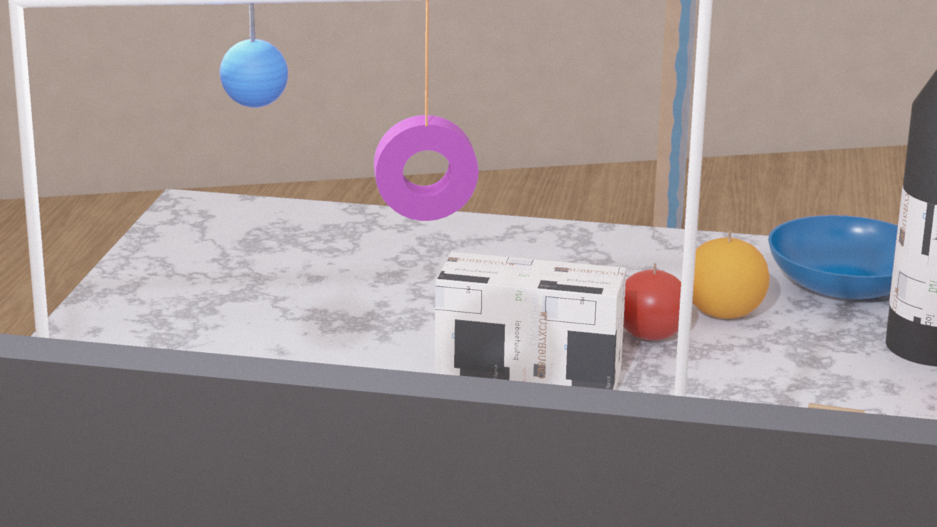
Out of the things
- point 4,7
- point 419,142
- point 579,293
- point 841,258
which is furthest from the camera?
point 4,7

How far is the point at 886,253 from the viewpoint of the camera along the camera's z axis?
1909 mm

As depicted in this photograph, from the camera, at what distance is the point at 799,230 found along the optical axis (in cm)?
192.3

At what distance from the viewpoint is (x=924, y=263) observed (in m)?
1.676

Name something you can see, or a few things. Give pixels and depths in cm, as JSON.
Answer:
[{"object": "ball", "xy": [254, 73], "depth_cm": 116.5}, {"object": "box", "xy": [529, 320], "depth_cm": 161.6}]

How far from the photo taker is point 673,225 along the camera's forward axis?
437.8 cm

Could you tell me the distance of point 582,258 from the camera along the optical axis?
1928 mm

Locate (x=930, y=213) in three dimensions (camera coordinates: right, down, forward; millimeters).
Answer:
(408, -44, 1658)

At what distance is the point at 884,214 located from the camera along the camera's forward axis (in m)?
4.530

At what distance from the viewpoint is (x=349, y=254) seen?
6.331ft

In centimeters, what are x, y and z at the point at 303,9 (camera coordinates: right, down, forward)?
(-39.7, -61.1, 450.7)

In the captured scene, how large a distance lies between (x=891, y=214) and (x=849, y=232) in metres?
2.671

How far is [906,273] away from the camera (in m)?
1.695

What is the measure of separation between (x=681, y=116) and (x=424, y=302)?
8.319ft

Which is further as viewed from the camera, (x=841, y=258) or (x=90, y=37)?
(x=90, y=37)

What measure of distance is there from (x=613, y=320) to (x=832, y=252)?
0.414 meters

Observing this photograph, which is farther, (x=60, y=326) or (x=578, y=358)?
(x=60, y=326)

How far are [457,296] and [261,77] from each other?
1.611 feet
